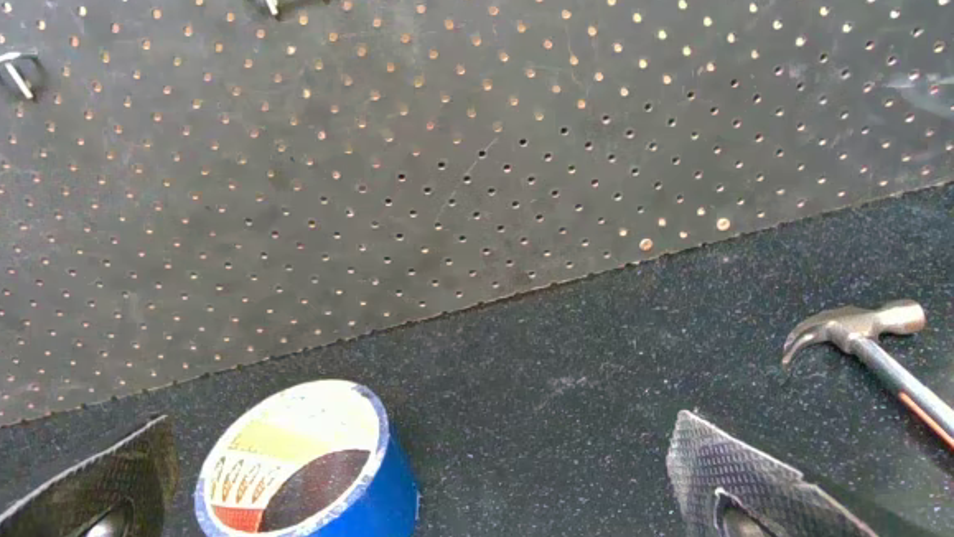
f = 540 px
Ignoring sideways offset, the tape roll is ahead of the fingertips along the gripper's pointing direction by 12.1cm.
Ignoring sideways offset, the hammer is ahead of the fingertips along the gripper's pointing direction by 13.8cm.
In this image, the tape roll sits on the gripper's left.
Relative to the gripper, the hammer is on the right.
